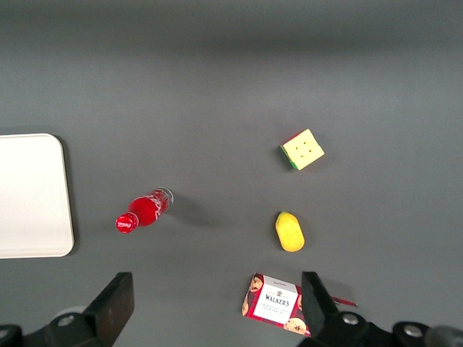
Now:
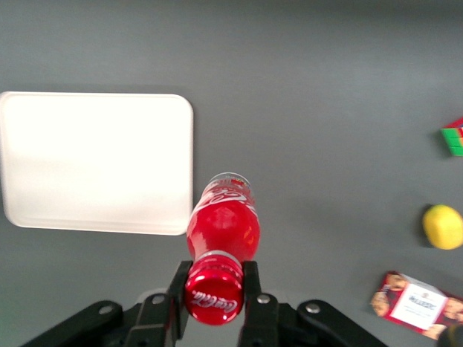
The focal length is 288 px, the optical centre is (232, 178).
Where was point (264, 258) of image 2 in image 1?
[143, 271]
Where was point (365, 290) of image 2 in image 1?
[237, 293]
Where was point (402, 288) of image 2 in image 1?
[258, 289]
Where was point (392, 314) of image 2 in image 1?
[253, 313]
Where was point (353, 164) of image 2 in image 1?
[208, 182]
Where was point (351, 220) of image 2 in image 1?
[215, 231]
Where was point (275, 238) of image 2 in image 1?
[150, 253]
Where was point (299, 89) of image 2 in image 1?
[153, 120]
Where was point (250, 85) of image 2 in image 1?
[110, 120]
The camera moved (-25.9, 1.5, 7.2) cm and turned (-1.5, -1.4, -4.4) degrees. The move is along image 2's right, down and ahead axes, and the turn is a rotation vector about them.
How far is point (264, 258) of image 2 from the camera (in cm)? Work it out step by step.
Match in image 1: (143, 271)
Lens distortion: small
Corrected for the turn = (143, 271) rotated by (1.5, 1.4, 4.4) degrees = (145, 255)
Disparity in x = 145 − 264 = -119 px
Pixels from centre = 145 − 232 = -87 px
Depth = (focal length × move right − pixels from centre × move ahead) / disparity = (288 × (-25.9) − (-87) × 7.2) / (-119) = (-7459.2 − (-626.4)) / (-119) = -6832.8 / (-119) = 57.4 cm
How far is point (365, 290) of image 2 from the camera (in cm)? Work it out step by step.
Match in image 1: (237, 293)
Lens distortion: small
Corrected for the turn = (237, 293) rotated by (1.5, 1.4, 4.4) degrees = (235, 285)
Disparity in x = 235 − 365 = -130 px
Pixels from centre = 235 − 232 = 3 px
Depth = (focal length × move right − pixels from centre × move ahead) / disparity = (288 × (-25.9) − 3 × 7.2) / (-130) = (-7459.2 − 21.6) / (-130) = -7480.8 / (-130) = 57.5 cm
